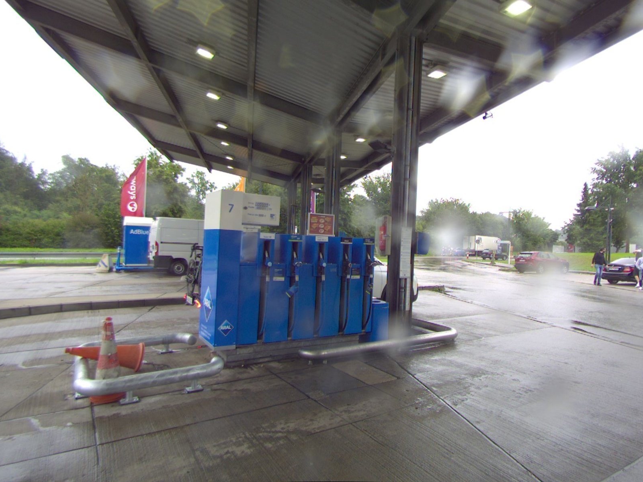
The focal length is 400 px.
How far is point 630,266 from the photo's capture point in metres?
18.9

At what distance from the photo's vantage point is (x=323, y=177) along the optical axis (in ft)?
39.8

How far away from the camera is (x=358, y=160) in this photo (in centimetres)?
1940

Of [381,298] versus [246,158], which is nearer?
[381,298]

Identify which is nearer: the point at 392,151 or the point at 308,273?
the point at 308,273

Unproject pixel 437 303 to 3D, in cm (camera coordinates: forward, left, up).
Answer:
(965, -287, -149)

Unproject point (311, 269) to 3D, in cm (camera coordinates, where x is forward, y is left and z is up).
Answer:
(525, 13, -37)

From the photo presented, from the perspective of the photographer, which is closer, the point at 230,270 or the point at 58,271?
the point at 230,270

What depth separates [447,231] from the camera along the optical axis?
76.0 meters

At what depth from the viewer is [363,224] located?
197 ft

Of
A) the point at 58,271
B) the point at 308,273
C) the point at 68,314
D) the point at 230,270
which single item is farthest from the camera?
the point at 58,271

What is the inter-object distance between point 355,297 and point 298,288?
3.05ft

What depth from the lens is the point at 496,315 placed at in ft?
26.5

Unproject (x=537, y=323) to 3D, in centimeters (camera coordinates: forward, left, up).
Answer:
(743, -413, -151)

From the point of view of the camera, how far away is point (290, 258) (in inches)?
199

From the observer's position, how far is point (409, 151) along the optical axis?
6537 millimetres

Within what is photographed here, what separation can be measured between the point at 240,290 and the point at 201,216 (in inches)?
38.4

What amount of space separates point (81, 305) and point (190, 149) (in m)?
13.8

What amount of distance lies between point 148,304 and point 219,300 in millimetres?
5036

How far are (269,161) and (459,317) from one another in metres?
15.1

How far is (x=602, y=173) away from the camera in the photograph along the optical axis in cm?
5055

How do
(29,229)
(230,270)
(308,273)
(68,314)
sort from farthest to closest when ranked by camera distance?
(29,229), (68,314), (308,273), (230,270)

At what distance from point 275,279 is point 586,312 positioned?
26.4 feet
